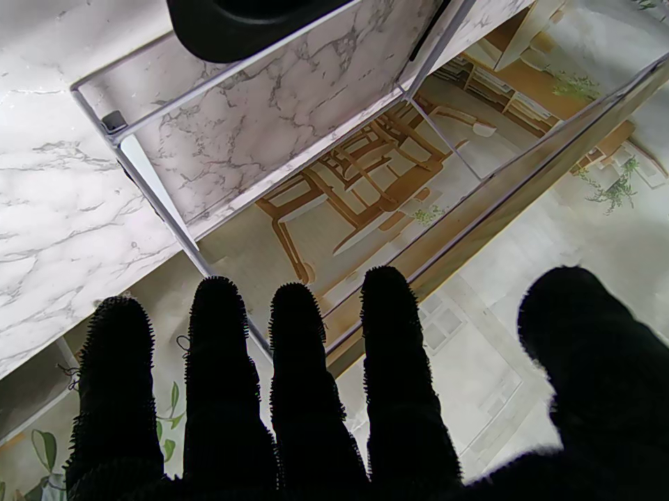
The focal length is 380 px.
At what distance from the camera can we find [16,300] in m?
0.296

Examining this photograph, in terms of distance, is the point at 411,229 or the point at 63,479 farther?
the point at 411,229

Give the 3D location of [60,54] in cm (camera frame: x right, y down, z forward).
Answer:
(-11.7, -8.4, 15.7)

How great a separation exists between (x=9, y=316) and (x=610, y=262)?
3.327 ft

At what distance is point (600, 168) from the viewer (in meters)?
0.914

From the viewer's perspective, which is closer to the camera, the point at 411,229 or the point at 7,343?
the point at 7,343

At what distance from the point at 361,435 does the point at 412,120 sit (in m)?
0.710

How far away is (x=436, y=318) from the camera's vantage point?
705 mm

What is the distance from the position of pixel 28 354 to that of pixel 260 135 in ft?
1.192

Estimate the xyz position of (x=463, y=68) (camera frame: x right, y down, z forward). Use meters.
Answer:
(0.331, -0.471, 1.001)

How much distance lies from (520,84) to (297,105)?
0.873 metres

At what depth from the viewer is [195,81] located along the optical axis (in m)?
0.233

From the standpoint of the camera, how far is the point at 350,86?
0.417 m

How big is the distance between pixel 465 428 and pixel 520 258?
1.155ft

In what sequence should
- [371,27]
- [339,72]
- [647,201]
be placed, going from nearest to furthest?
[371,27] < [339,72] < [647,201]

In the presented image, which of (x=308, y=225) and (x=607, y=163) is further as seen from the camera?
(x=607, y=163)

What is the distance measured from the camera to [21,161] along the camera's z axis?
0.189m

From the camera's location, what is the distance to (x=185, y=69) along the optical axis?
219 mm

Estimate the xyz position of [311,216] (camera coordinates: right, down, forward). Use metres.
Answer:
(-0.051, -0.073, 0.807)

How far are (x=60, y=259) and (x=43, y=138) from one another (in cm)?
14.5

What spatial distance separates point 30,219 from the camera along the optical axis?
229 mm

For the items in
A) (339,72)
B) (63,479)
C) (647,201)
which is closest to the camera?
(339,72)

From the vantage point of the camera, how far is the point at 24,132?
17.6 centimetres
